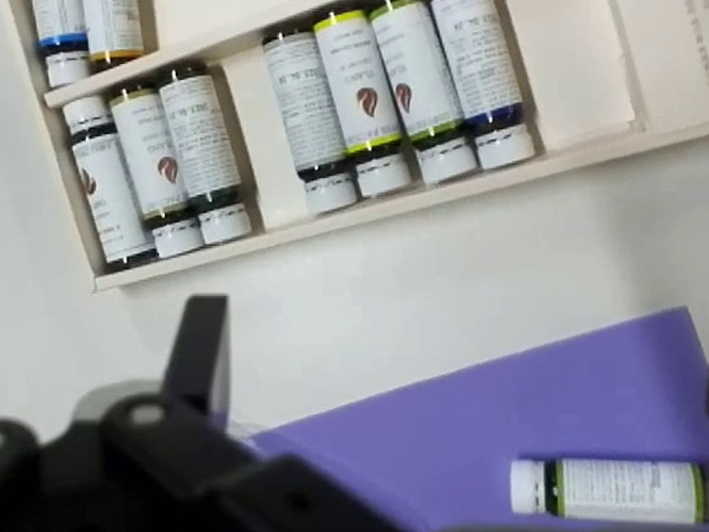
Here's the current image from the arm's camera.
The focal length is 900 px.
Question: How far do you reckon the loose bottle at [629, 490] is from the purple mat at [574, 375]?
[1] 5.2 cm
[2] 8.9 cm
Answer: 1

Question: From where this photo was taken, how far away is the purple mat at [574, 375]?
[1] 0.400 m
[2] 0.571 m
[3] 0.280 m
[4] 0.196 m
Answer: 1

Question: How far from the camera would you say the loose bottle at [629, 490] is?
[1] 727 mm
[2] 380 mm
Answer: 2

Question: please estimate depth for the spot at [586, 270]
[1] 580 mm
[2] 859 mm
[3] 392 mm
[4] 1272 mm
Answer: 3

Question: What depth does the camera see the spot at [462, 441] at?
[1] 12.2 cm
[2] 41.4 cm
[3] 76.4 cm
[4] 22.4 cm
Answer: 2

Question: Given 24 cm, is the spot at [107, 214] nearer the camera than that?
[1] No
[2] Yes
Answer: 1

